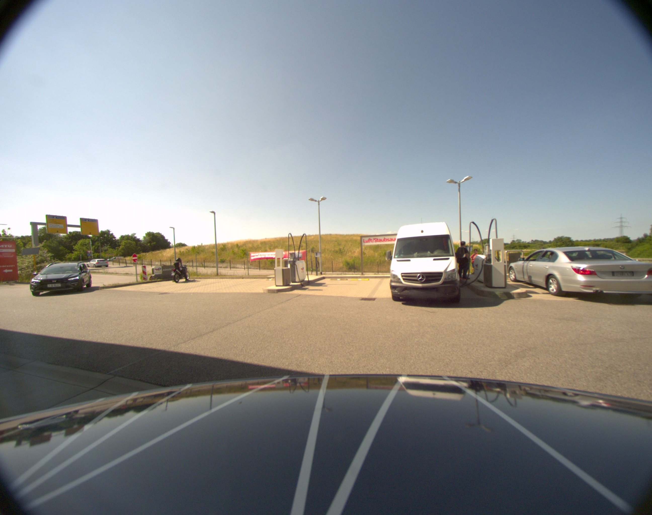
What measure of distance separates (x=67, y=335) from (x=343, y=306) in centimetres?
703

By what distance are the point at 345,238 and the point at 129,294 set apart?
41.7 metres

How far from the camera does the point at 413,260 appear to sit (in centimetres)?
676

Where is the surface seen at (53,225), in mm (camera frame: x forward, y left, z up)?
(37393, 44709, 5673)

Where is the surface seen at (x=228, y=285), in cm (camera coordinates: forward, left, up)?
(1393, 605, -152)

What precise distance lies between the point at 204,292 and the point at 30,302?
747cm

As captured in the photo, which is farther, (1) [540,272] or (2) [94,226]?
(2) [94,226]

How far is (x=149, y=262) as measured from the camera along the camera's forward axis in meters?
46.7

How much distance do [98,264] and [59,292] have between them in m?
38.1

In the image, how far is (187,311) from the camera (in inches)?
294

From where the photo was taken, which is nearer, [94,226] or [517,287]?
[517,287]

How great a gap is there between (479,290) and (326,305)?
5.23 m

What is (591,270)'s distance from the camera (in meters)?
5.98

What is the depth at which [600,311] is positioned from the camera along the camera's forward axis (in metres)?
5.56

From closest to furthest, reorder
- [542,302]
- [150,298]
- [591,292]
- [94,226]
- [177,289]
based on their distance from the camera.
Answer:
[591,292] → [542,302] → [150,298] → [177,289] → [94,226]

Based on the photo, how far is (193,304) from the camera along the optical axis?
8.60 m

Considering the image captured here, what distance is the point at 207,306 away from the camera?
8.09 metres

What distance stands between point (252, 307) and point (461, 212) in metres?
11.6

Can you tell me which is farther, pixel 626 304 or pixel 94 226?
pixel 94 226

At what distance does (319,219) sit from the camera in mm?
15024

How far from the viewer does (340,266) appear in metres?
34.3

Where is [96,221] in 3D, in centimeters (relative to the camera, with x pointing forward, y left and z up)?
(4241, 4267, 710)

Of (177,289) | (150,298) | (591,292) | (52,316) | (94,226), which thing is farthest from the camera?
(94,226)
